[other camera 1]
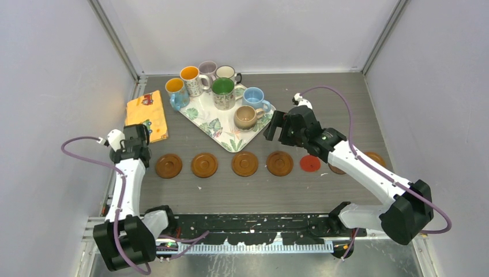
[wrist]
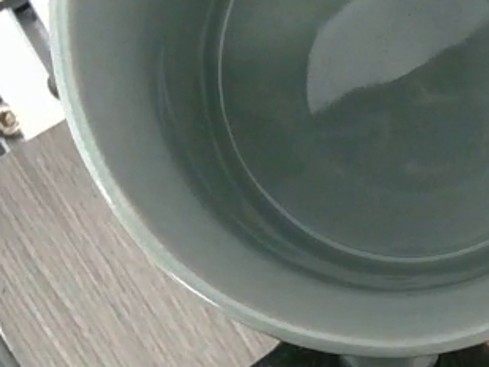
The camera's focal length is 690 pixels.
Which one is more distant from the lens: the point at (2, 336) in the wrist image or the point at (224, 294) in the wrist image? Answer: That would be the point at (2, 336) in the wrist image.
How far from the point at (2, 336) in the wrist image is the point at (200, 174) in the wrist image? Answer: About 195 millimeters, straight-line.
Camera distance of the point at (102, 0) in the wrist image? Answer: The point at (102, 0) in the wrist image sits about 104 millimeters away.
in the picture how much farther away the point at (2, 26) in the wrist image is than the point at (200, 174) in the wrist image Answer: Around 175 millimeters deeper.
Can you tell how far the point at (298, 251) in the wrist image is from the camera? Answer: I'd say 123 millimeters.
